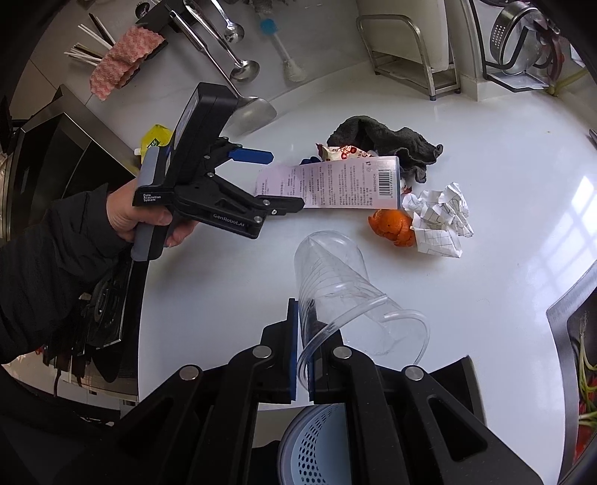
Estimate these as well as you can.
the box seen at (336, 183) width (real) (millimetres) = 54
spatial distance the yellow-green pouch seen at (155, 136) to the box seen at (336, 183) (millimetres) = 531
